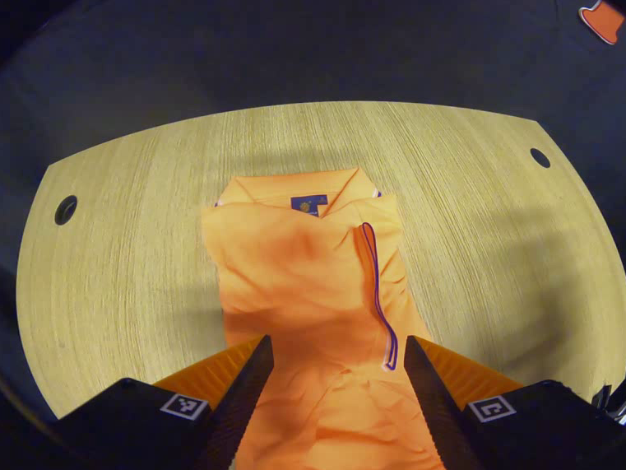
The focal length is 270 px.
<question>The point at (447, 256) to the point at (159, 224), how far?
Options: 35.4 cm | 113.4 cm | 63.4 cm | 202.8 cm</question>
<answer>35.4 cm</answer>
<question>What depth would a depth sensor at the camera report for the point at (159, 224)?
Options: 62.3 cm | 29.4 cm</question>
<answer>29.4 cm</answer>
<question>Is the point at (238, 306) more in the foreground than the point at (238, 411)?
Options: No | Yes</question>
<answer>No</answer>
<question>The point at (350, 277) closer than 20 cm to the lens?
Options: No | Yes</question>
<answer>No</answer>
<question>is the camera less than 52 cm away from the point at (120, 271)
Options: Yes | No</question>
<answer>Yes</answer>
